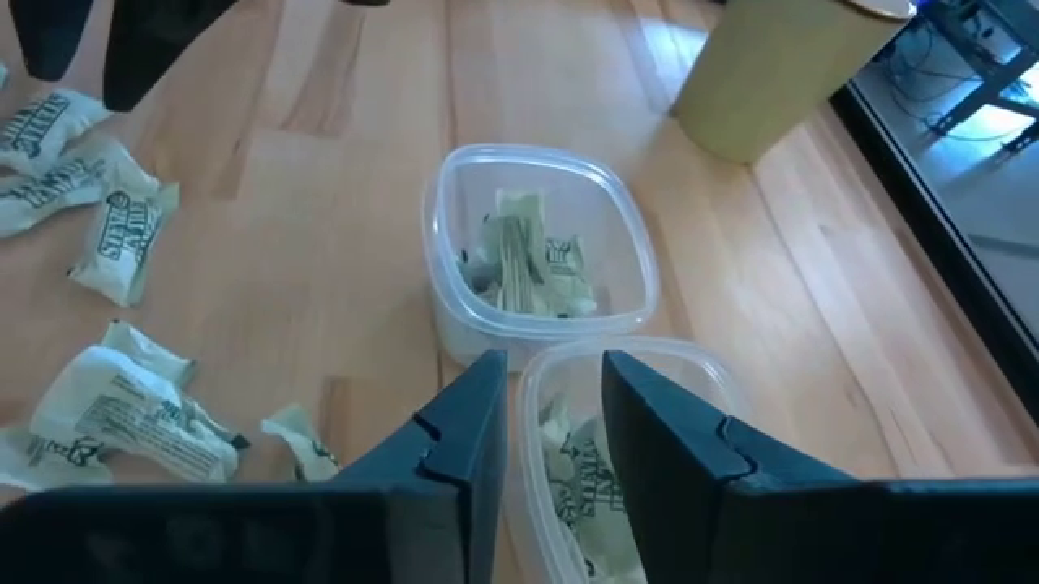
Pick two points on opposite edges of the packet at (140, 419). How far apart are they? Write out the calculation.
True span: about 2.4 cm
Opposite edges: (131, 453), (154, 373)
Span in the image = sqrt((154 - 131)^2 + (453 - 373)^2) = 83 px
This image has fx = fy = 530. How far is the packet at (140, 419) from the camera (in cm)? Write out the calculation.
Distance from the camera = focal length * true span / span in the image = 530 * 2.4 / 83 = 15.3 cm
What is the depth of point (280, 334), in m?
0.202
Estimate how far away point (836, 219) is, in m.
0.368
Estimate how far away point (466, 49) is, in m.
0.343
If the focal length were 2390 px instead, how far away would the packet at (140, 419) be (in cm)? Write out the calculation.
Distance from the camera = focal length * true span / span in the image = 2390 * 2.4 / 83 = 69.1 cm
